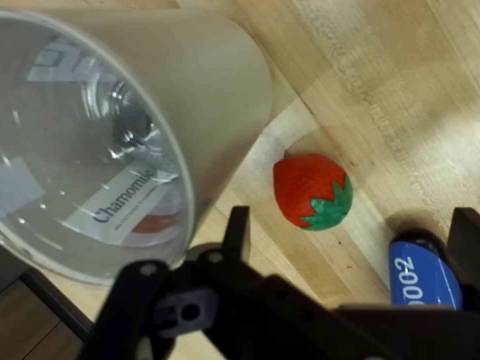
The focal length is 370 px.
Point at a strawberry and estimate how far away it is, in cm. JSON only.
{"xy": [307, 185], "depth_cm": 19.8}
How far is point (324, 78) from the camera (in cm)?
20.5
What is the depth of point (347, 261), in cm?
25.7
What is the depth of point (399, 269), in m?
0.218
